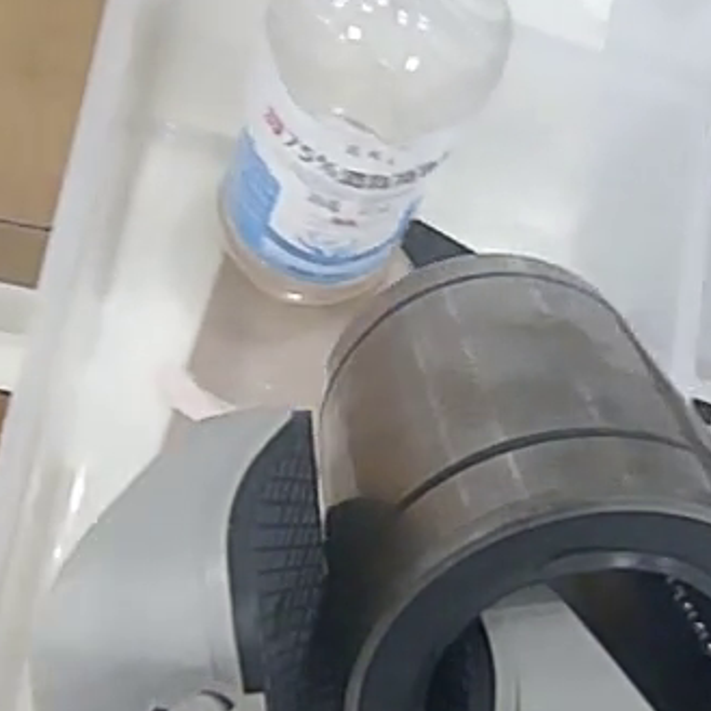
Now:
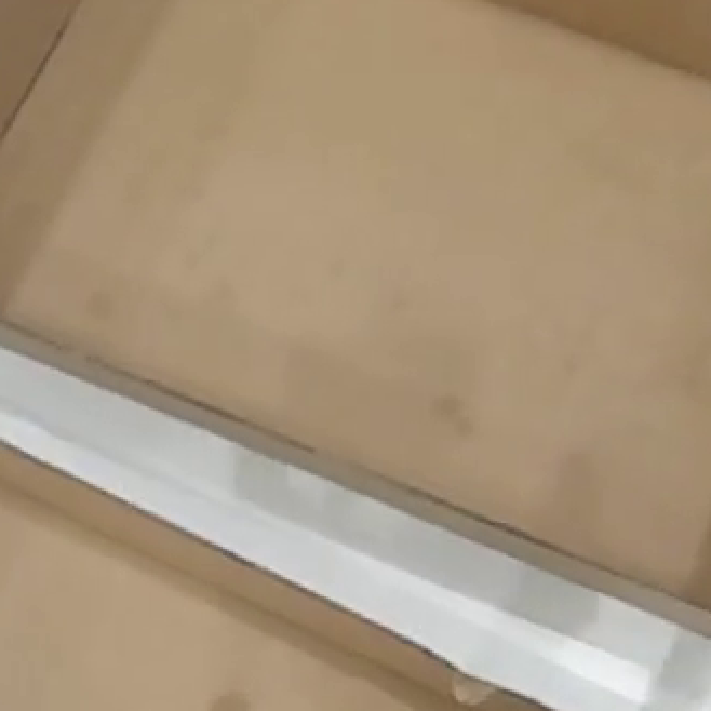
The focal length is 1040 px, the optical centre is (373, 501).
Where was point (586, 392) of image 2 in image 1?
out of view
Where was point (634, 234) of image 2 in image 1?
out of view
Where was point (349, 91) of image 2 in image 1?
out of view
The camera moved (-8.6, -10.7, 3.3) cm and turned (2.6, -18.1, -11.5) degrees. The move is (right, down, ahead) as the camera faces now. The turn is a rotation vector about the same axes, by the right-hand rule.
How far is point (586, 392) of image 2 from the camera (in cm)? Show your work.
Same point in image 1: out of view, so can't triangulate
Depth by eye ~ 36.7 cm
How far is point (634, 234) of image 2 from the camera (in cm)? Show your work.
Same point in image 1: out of view, so can't triangulate
Depth by eye ~ 38.0 cm
